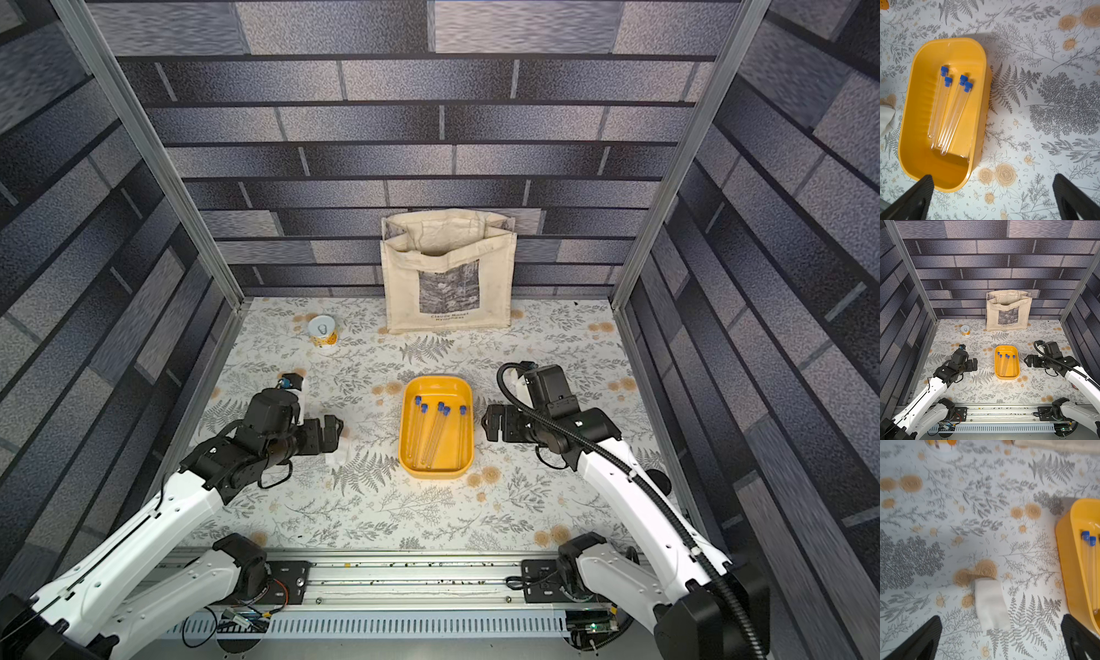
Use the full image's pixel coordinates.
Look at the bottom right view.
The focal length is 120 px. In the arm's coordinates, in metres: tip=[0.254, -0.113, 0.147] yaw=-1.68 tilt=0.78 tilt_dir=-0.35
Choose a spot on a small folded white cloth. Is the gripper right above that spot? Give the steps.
Small folded white cloth: at (991, 604)
Going straight down, the gripper lands at: (983, 602)
Offset right in the image ≈ 0.015 m
Offset up in the image ≈ -0.003 m
Image right, in the arm's axes = (cos(yaw), sin(yaw)) = (cos(-1.68), sin(-1.68)) = (-0.109, -0.994)
Image up, in the arm's axes = (-sin(yaw), cos(yaw)) = (0.994, -0.109)
Move = offset right * image right + offset up * image up = 0.015 * (-0.109, -0.994) + (-0.003) * (0.994, -0.109) = (-0.005, -0.015) m
Goal = tip + move = (0.254, -0.113) + (-0.005, -0.015) = (0.249, -0.128) m
Distance to move = sqrt((-0.005)^2 + (-0.015)^2) = 0.016 m
Lined up (within 0.02 m)? 0.016 < 0.02, so yes
